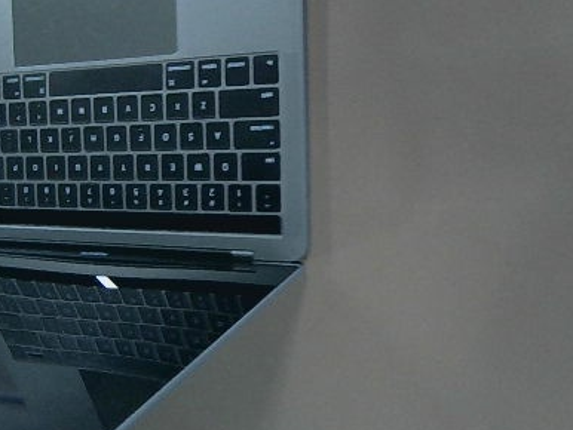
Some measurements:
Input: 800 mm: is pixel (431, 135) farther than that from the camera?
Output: no
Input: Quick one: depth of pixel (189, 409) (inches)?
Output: about 17.6 in
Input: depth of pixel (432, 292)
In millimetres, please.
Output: about 368 mm
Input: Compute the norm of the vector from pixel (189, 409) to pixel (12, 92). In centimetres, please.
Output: about 24.9 cm
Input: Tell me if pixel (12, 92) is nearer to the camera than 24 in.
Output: yes
